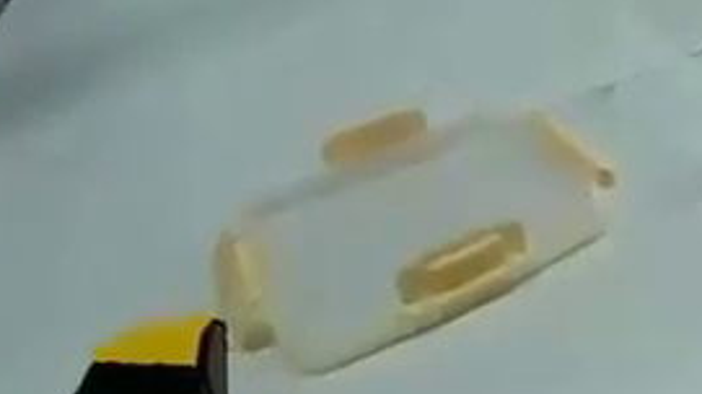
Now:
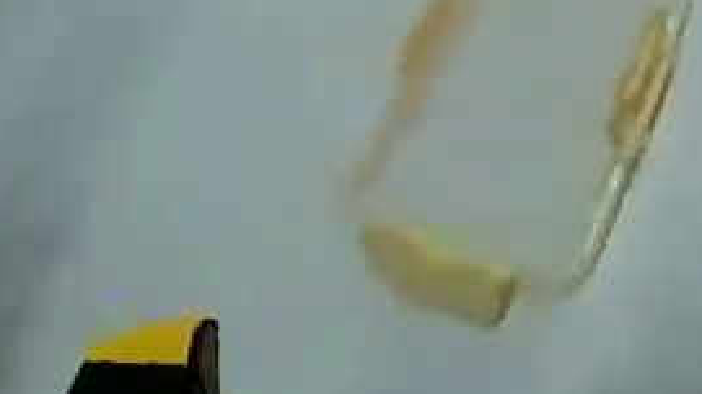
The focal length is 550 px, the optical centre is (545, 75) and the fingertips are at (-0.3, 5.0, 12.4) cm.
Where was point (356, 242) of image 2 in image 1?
[214, 246]
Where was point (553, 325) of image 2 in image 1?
[283, 388]
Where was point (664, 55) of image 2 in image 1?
[507, 263]
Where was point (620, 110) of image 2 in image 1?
[420, 272]
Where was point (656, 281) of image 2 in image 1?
out of view
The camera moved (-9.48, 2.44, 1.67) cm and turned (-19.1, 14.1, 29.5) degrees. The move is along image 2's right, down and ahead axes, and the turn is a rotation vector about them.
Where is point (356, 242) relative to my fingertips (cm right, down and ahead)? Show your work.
Match in image 1: (214, 246)
Lens distortion: too large to triangulate
Depth ≈ 21.0 cm
Right of the camera ≈ -7.8 cm
Down from the camera ≈ 6.9 cm
From the fingertips = (right, down, depth) - fingertips = (-7.8, 6.9, 21.0) - (-0.3, 5.0, 12.4) = (-7.5, 1.9, 8.6) cm
If I closed now, would that point be between the fingertips? no
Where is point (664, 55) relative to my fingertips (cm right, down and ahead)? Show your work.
Match in image 1: (507, 263)
Lens distortion: small
Corrected for the turn = (507, 263) rotated by (19.1, -14.1, -29.5) degrees = (428, 111)
Disparity in x = 428 - 664 = -236 px
Pixels from centre = 428 - 545 = -117 px
Depth = (focal length * move right - pixels from centre * move ahead) / disparity = (550 * (-9.48) - (-117) * 1.67) / (-236) = (-5214 - (-195.39)) / (-236) = -5018.61 / (-236) = 21.3 cm
Right of the camera = (x - centre x) * depth / focal length = (664 - 545) * 21.3 / 550 = 4.6 cm
Down from the camera = (y - centre y) * depth / focal length = (55 - 75) * 21.3 / 550 = -0.8 cm
From the fingertips = (right, down, depth) - fingertips = (4.6, -0.8, 21.3) - (-0.3, 5.0, 12.4) = (4.9, -5.8, 8.9) cm
If I closed now, would that point be between the fingertips? no
